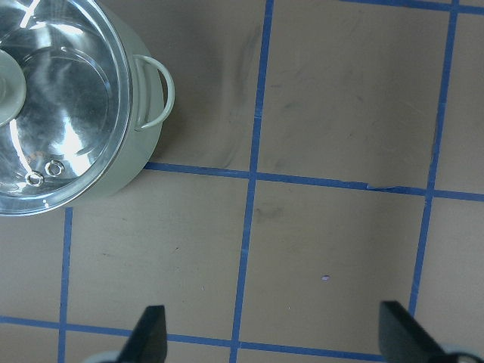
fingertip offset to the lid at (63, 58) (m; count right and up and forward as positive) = (-0.220, 0.176, 0.257)
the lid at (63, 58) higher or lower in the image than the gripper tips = higher
